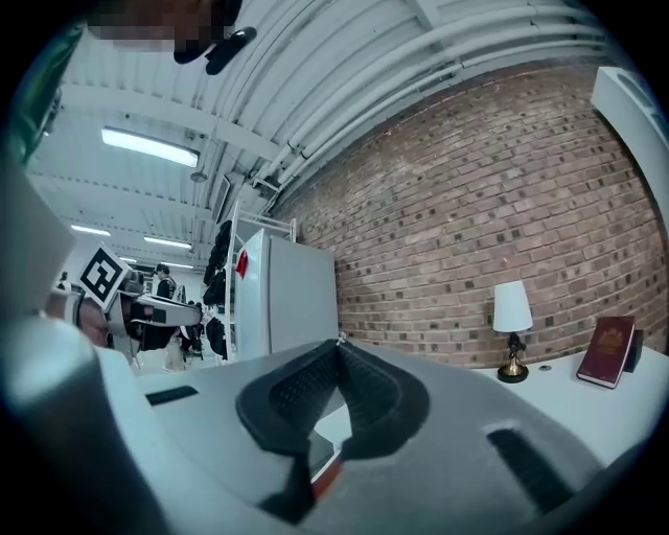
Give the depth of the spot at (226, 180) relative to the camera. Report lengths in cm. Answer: Its depth is about 165.0 centimetres.
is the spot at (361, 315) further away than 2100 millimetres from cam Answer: nope
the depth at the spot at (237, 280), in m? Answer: Its depth is about 0.971 metres.
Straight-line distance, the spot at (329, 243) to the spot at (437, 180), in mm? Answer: About 894 millimetres, straight-line.
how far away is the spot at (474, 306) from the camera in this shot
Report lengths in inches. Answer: Roughly 22.6 inches from the viewpoint.
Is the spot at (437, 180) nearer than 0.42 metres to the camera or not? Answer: nope
